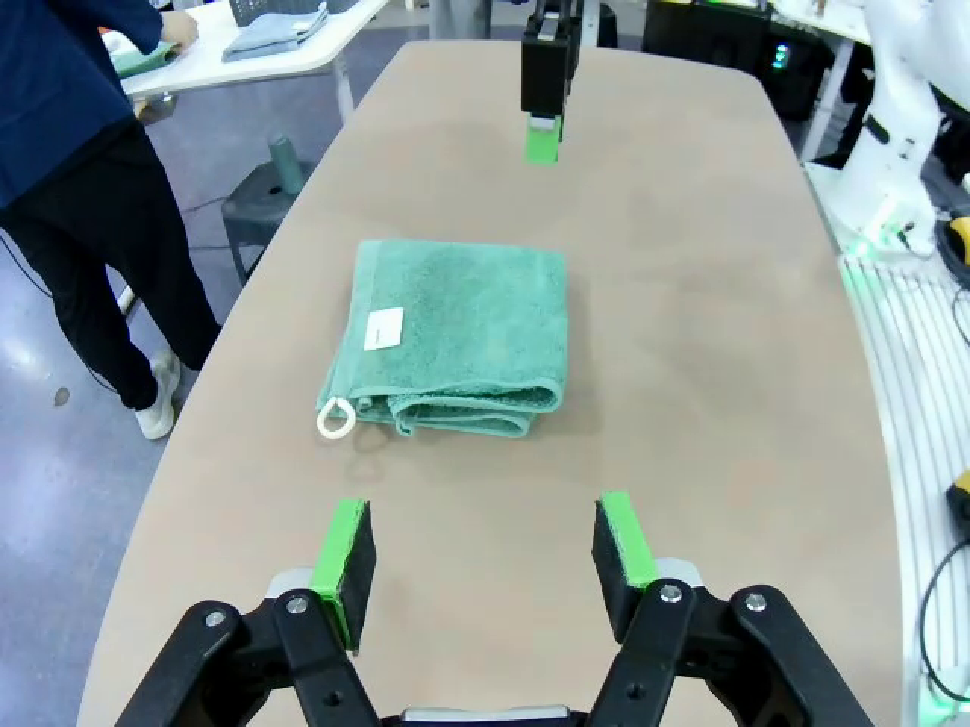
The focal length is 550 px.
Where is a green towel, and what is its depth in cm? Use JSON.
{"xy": [476, 364], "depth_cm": 39.6}
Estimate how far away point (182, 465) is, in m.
0.39
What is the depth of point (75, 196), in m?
0.74
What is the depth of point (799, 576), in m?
0.33
